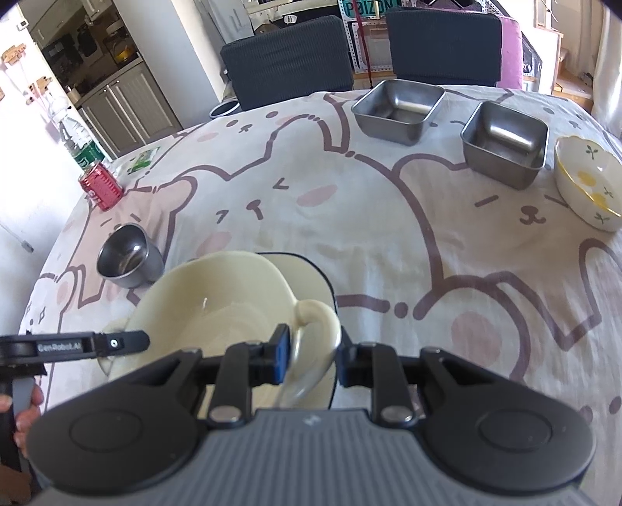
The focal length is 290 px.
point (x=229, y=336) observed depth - 165 millimetres.
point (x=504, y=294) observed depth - 220 millimetres.
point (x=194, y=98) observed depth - 1780 millimetres.
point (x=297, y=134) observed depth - 425 millimetres.
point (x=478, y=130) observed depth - 317 millimetres.
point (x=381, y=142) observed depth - 370 millimetres.
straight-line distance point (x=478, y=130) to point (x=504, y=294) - 238 millimetres.
